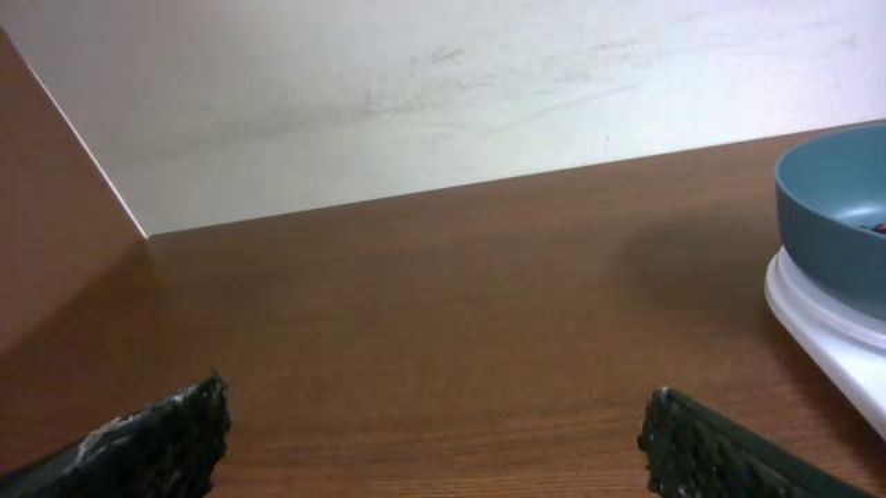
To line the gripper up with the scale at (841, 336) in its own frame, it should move 233 mm to the right and 88 mm down.
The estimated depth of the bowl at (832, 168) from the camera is 312 mm.
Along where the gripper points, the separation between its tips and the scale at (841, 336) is 141 mm.
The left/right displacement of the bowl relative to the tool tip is 273 mm to the right.
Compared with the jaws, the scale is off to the right.
